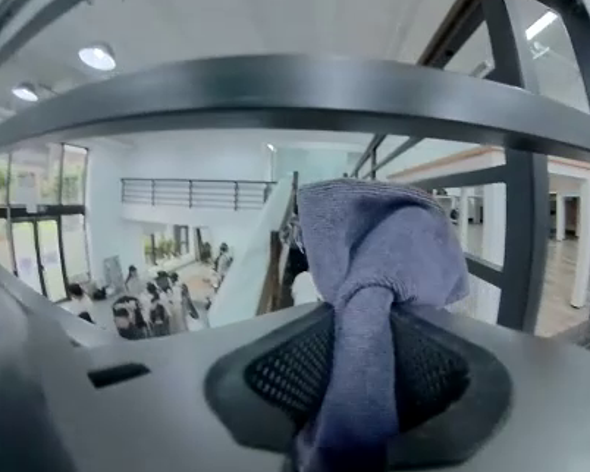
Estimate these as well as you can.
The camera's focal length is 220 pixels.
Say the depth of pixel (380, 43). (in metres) 3.026 m from the camera.
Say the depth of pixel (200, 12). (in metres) 2.741 m from the camera.
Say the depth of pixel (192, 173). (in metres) 6.937 m from the camera.
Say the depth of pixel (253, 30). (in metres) 3.222 m from the camera.
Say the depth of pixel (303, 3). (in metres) 2.431 m from the camera.
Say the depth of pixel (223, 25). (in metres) 3.117 m from the camera.
